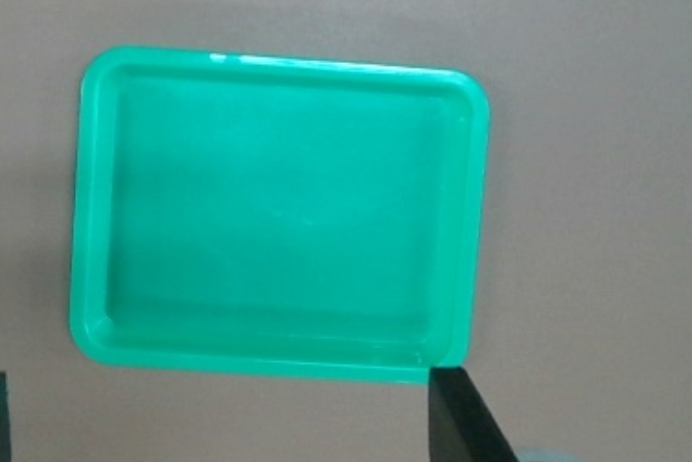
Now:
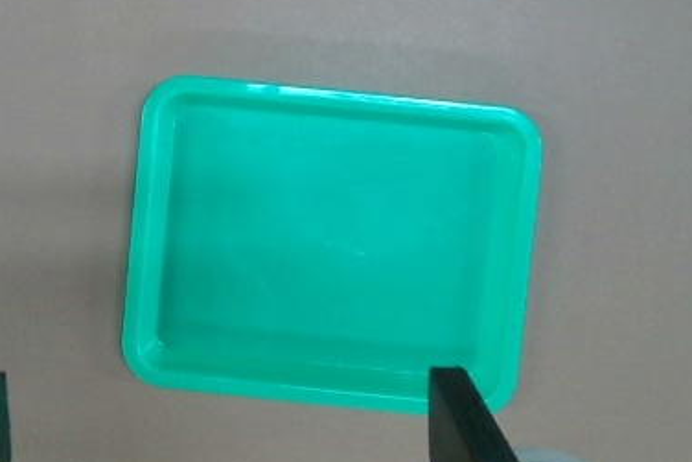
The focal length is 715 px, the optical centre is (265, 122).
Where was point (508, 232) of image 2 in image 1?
[458, 197]
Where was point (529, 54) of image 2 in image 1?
[475, 16]
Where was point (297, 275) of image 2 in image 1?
[247, 246]
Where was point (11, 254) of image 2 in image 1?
out of view
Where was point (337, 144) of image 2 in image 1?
[284, 113]
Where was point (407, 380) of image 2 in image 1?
[361, 348]
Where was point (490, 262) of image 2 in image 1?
[441, 227]
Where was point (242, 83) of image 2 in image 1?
[185, 53]
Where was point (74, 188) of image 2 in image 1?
[15, 166]
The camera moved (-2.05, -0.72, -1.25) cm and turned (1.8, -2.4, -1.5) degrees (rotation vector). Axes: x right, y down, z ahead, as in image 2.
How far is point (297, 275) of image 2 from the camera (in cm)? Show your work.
In image 1: (247, 246)
Lens distortion: small
With the camera's turn undone = (247, 246) rotated by (-1.8, 2.4, 1.5) degrees = (273, 269)
Disparity in x = 273 - 297 = -24 px
Pixels from centre = 273 - 265 = 8 px
Depth = (focal length * move right - pixels from centre * move ahead) / disparity = (715 * (-2.05) - 8 * (-1.25)) / (-24) = (-1465.75 - (-10)) / (-24) = -1455.75 / (-24) = 60.7 cm
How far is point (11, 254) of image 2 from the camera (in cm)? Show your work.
In image 1: out of view, so can't triangulate
Estimated depth ≈ 62.5 cm
